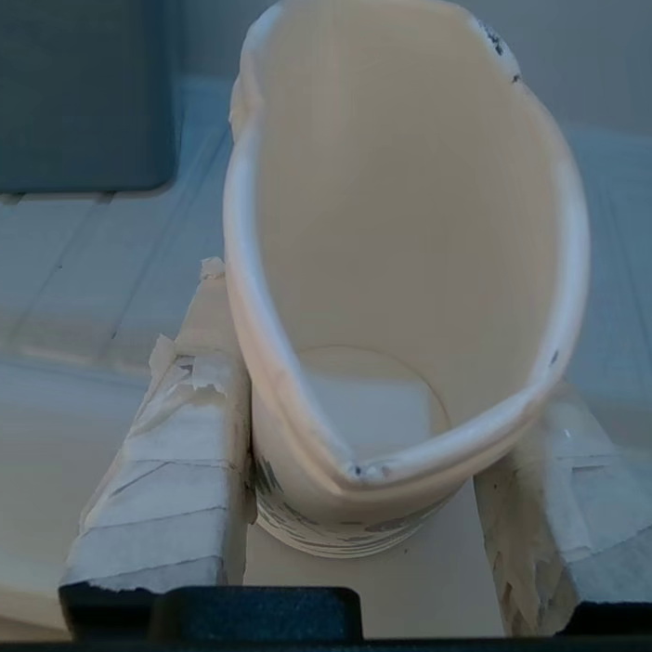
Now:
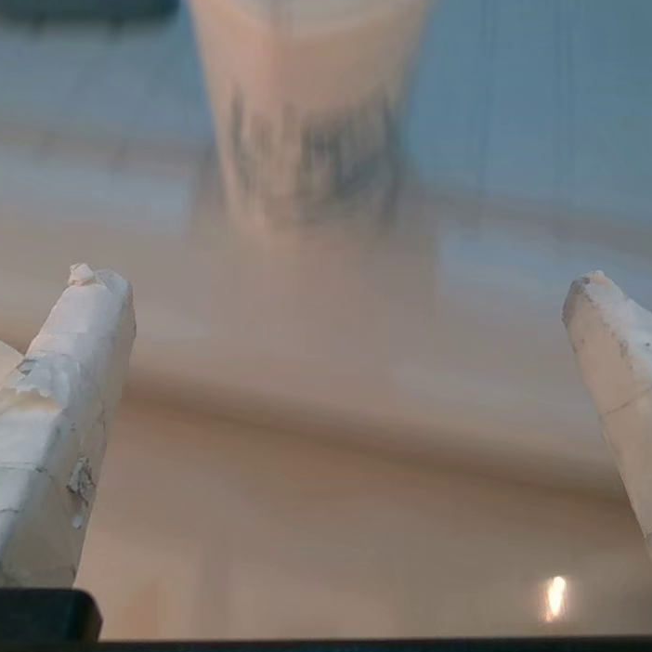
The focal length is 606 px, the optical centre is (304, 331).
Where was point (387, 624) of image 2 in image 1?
out of view
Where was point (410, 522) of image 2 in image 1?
out of view
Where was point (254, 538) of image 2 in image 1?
out of view
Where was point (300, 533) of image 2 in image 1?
out of view
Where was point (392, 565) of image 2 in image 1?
out of view
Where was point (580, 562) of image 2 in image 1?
out of view
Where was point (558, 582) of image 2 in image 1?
out of view
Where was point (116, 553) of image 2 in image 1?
out of view
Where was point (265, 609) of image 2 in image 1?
out of view
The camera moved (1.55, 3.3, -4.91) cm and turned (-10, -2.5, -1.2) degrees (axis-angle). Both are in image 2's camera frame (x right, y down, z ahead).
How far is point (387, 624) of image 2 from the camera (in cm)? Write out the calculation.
Match in image 1: out of view, so can't triangulate
Depth by eye ≈ 19.6 cm
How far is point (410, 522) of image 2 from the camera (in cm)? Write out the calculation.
Match in image 1: out of view, so can't triangulate
Depth by eye ≈ 21.1 cm
